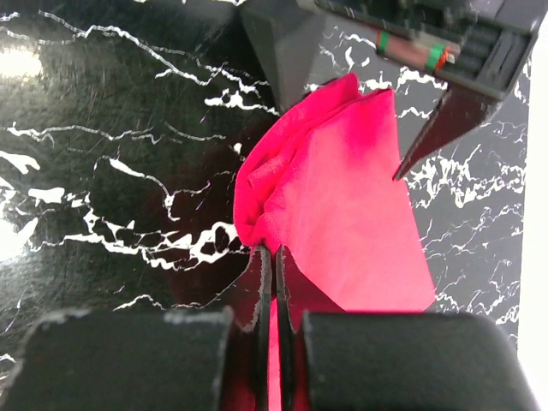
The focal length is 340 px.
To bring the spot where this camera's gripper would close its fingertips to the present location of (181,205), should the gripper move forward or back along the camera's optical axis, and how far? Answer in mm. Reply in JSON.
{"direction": "forward", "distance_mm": 56}

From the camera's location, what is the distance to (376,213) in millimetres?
275

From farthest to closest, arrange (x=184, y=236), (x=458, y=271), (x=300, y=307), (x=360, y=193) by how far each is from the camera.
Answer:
1. (x=458, y=271)
2. (x=360, y=193)
3. (x=184, y=236)
4. (x=300, y=307)

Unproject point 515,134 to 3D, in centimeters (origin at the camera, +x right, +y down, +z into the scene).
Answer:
(34.7, -10.8, 48.2)

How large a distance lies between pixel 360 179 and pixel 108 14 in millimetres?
192

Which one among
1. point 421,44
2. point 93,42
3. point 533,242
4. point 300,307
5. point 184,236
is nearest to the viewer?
point 300,307

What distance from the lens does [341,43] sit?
27.2 centimetres

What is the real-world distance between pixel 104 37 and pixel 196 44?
0.170ft

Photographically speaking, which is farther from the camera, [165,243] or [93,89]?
[165,243]

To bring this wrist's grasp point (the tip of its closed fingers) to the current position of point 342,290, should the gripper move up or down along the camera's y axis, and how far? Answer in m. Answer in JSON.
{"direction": "down", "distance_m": 0.044}

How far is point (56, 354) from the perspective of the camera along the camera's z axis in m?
0.031

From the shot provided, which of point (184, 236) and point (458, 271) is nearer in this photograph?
point (184, 236)

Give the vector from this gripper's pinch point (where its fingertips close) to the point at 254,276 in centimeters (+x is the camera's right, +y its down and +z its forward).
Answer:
(-0.5, 0.1, -4.5)

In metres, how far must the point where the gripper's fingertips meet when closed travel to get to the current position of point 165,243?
0.084

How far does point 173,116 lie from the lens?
19.9 centimetres

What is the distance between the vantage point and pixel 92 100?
0.174 m

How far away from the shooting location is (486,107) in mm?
141

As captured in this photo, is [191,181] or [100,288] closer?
[100,288]

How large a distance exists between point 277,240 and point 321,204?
10.0cm

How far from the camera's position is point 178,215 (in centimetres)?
20.5

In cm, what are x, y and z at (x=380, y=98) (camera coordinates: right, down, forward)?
(7.9, -8.4, 25.5)

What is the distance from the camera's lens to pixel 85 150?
0.174 m

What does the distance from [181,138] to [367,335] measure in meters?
0.191

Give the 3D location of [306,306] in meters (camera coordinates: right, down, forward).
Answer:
(0.007, 0.024, 0.082)

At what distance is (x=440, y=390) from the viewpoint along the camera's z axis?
29 millimetres

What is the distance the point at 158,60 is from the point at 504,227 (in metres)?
0.506

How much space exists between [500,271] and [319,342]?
1.839 feet
